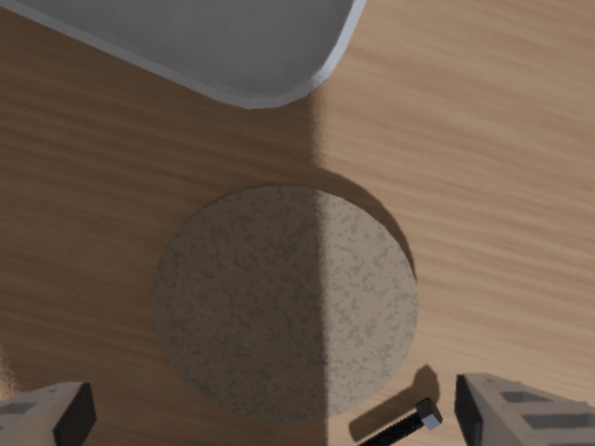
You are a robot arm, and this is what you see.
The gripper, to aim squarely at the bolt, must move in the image down.
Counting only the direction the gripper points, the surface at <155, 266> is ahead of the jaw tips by 3 in.
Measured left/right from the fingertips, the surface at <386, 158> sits 1 in right.
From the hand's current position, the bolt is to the right.
